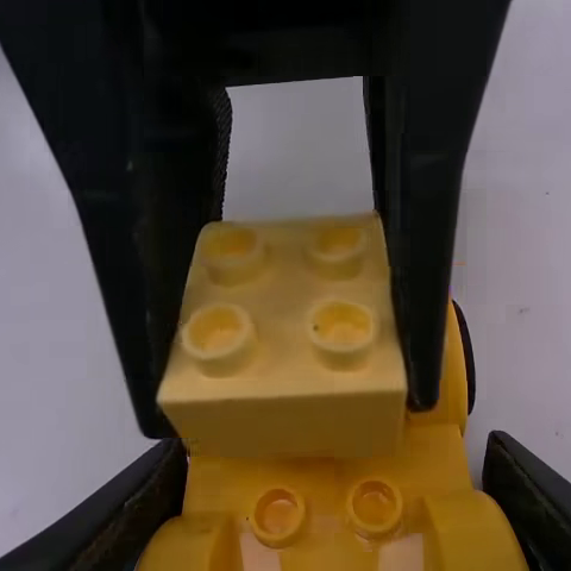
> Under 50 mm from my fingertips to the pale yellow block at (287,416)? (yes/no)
yes
